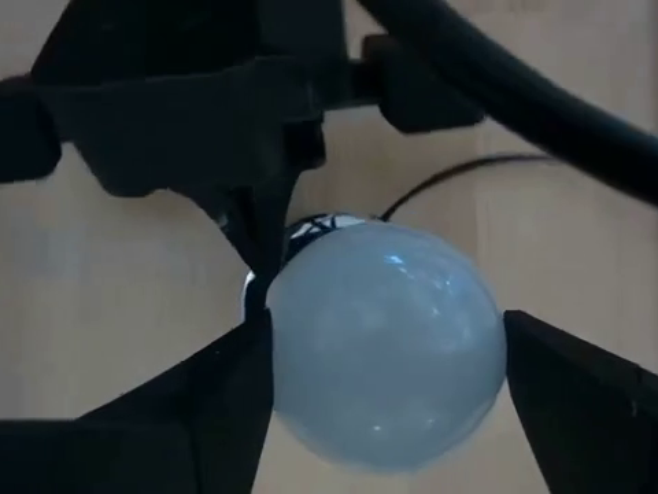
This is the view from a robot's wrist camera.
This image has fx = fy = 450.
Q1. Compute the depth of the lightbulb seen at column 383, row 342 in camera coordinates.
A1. Approximately 9.6 centimetres.

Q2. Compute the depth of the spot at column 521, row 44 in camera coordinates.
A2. Approximately 25.4 centimetres.

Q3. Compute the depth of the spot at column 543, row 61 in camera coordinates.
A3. Approximately 25.5 centimetres.

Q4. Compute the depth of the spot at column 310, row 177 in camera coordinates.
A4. Approximately 24.5 centimetres.

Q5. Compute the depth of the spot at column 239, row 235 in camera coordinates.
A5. Approximately 19.4 centimetres.

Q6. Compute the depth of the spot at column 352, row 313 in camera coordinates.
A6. Approximately 9.8 centimetres.

